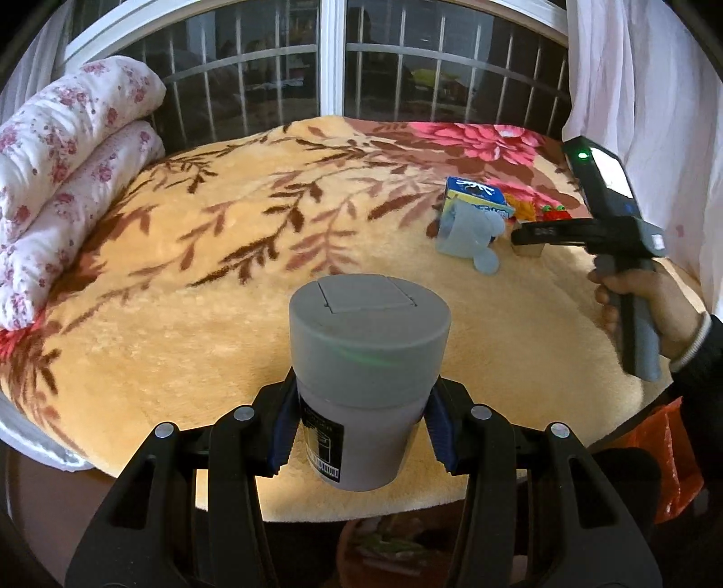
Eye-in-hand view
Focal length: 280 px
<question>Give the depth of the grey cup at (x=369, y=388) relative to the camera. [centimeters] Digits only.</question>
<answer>6.7</answer>
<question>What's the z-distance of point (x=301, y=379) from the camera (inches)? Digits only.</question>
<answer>3.1</answer>
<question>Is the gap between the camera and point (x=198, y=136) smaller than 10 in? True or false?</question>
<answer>False.</answer>
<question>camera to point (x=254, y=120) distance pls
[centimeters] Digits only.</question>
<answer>64.3</answer>
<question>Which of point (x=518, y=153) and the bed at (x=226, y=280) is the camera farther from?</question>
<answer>point (x=518, y=153)</answer>
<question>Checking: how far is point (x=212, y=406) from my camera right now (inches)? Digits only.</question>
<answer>5.7</answer>
